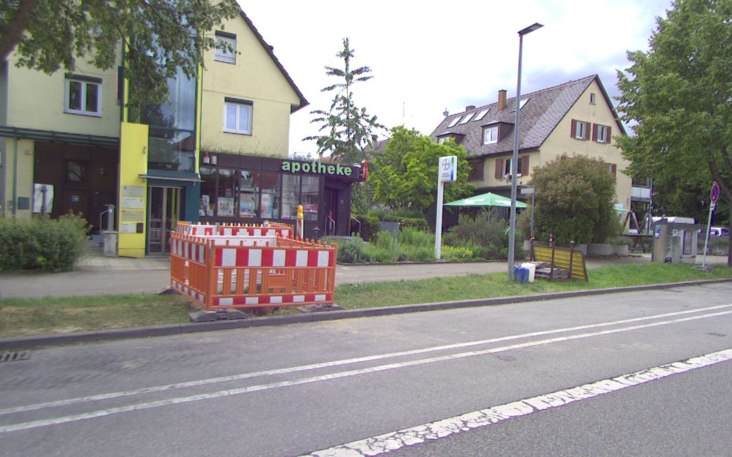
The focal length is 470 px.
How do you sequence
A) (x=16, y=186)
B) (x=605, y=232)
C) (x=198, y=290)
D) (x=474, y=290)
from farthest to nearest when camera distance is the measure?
(x=605, y=232), (x=16, y=186), (x=474, y=290), (x=198, y=290)

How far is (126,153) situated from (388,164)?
22595 mm

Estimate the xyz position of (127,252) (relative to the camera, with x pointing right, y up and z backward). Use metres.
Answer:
(-7.08, -0.70, -13.51)

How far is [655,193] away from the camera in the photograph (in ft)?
162

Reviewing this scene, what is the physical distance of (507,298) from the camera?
9824mm

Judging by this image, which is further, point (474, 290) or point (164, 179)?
point (164, 179)

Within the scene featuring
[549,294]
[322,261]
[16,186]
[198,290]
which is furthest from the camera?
[16,186]

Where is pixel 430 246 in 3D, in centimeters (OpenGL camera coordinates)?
(216, -60, -1595)

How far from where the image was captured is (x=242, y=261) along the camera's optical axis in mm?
6975

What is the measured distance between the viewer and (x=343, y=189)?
22.3 metres

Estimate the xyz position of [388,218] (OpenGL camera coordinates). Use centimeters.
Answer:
(118, 50, -2520)

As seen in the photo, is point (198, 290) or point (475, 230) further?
point (475, 230)

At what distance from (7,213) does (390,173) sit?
77.2 ft

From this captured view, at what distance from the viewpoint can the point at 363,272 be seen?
12060 millimetres

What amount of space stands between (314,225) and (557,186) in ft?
34.2

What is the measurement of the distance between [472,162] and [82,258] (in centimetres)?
3105

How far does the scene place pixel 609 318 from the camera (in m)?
8.17

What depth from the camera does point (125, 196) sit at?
13.4m

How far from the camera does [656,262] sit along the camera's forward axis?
54.6 feet

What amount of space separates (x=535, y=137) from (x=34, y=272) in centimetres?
3017

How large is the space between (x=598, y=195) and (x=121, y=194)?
1816cm

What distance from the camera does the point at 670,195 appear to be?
4741 cm
